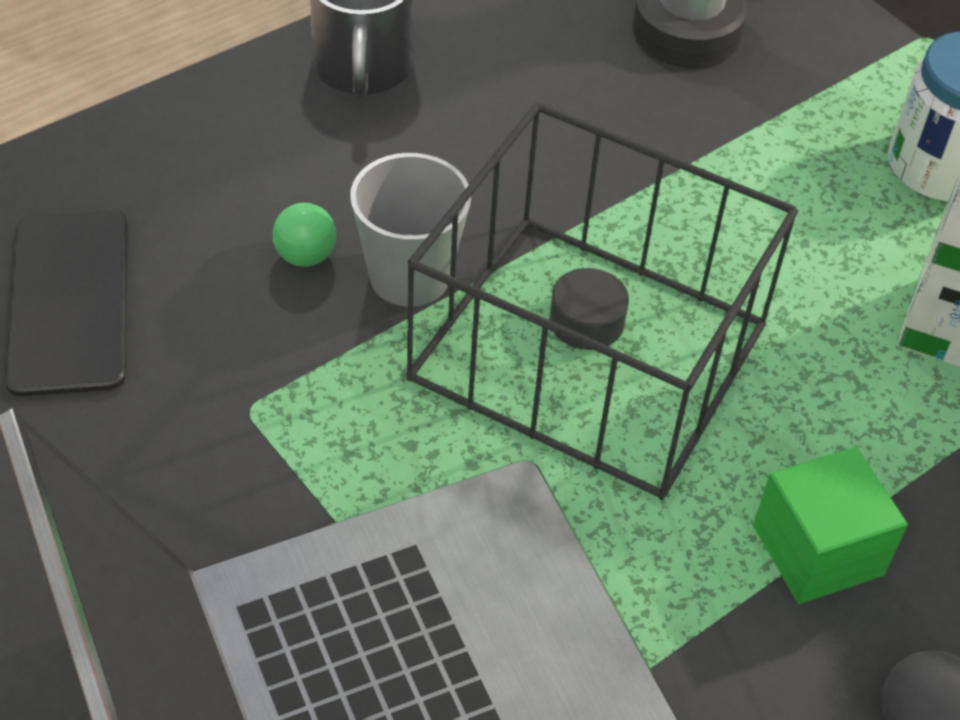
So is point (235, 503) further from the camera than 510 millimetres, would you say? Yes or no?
Yes
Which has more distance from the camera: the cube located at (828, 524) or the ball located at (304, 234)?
The ball
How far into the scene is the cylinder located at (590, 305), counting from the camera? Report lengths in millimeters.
About 1047 millimetres
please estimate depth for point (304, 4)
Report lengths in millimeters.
About 2643 millimetres
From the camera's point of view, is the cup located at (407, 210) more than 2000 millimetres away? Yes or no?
No
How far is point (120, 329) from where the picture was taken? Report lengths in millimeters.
About 1042 millimetres
